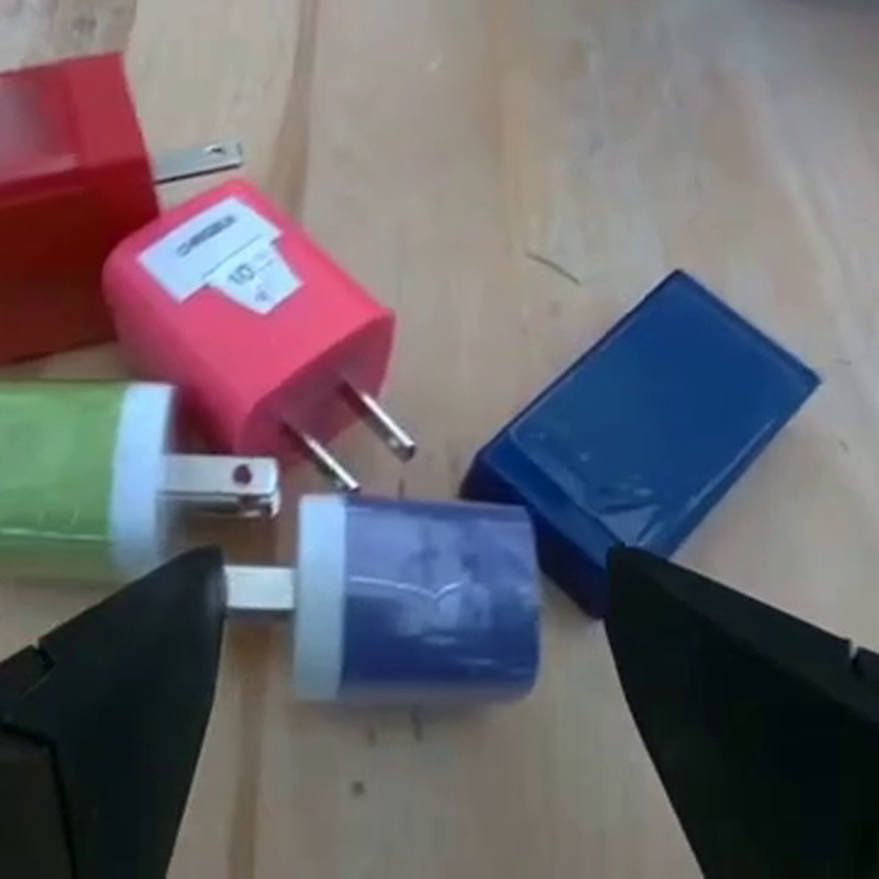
Query: Which way should the gripper move sideways to get away from the green charger @ column 47, row 477, left or right?
Result: right
Query: Across the image, toward the green charger @ column 47, row 477, which way does the purple charger @ column 421, row 599 need to go? Left or right?
Result: left
Query: Which vertical direction in the image takes the gripper toward the green charger @ column 47, row 477, down or up?
Result: up
